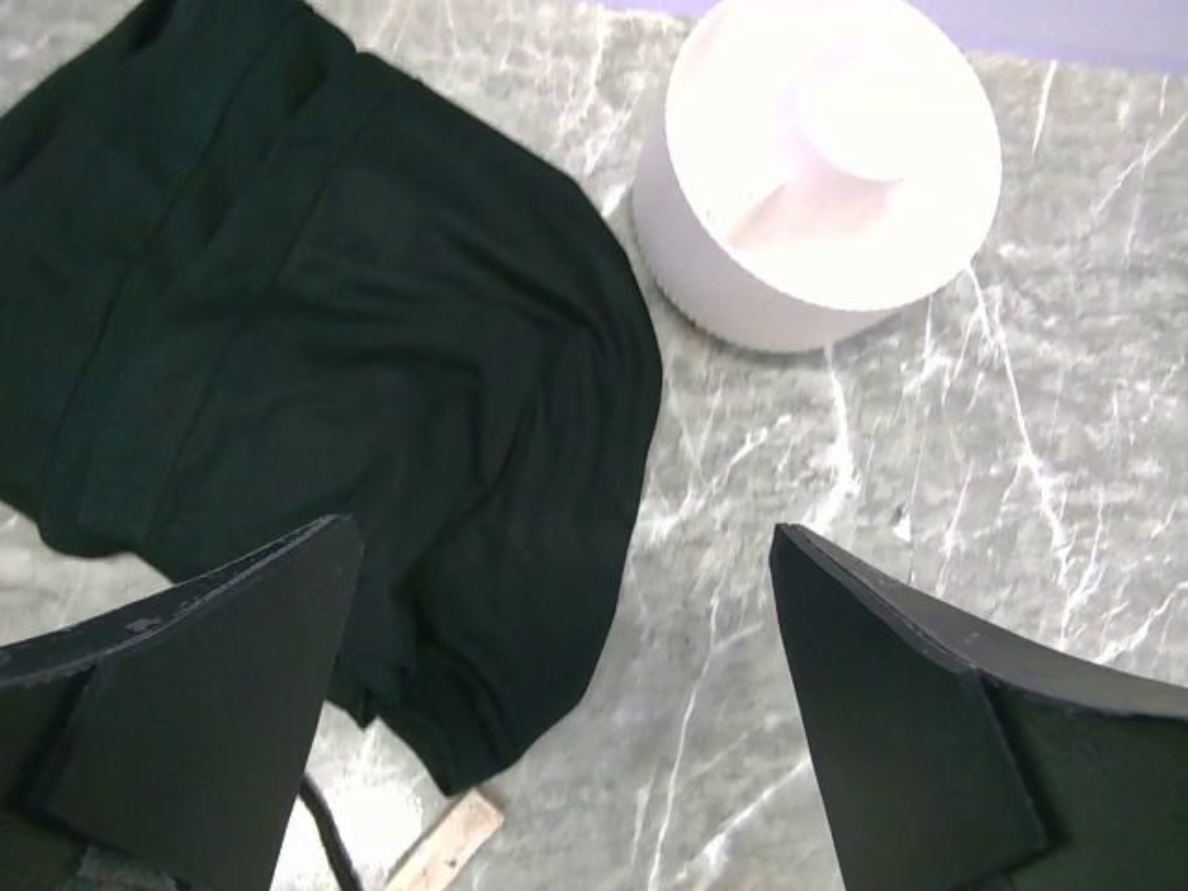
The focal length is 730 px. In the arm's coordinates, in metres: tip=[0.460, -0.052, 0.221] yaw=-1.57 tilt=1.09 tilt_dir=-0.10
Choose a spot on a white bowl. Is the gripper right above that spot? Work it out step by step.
White bowl: at (741, 277)
Where the gripper would land: (503, 569)
Offset right in the image ≈ 0.086 m
Offset up in the image ≈ 0.115 m
Image right, in the arm's axes = (cos(yaw), sin(yaw)) = (cos(-1.57), sin(-1.57)) = (0.001, -1.000)
Image up, in the arm's axes = (-sin(yaw), cos(yaw)) = (1.000, 0.001)
Move = offset right × image right + offset up × image up = 0.086 × (0.001, -1.000) + 0.115 × (1.000, 0.001) = (0.115, -0.086) m
Target = tip + move = (0.460, -0.052) + (0.115, -0.086) = (0.575, -0.138) m
Distance to move = √(0.115² + (-0.086)²) = 0.144 m
Lined up (within 0.02 m)? 0.144 ≥ 0.02, so no
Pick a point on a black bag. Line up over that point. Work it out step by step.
Black bag: at (316, 316)
Where the gripper would land: (503, 569)
Offset right in the image ≈ -0.085 m
Offset up in the image ≈ 0.103 m
Image right, in the arm's axes = (cos(yaw), sin(yaw)) = (cos(-1.57), sin(-1.57)) = (0.001, -1.000)
Image up, in the arm's axes = (-sin(yaw), cos(yaw)) = (1.000, 0.001)
Move = offset right × image right + offset up × image up = -0.085 × (0.001, -1.000) + 0.103 × (1.000, 0.001) = (0.103, 0.085) m
Target = tip + move = (0.460, -0.052) + (0.103, 0.085) = (0.563, 0.033) m
Distance to move = √(0.103² + 0.085²) = 0.134 m
Lined up to begin with (within 0.02 m)? 0.134 ≥ 0.02, so no
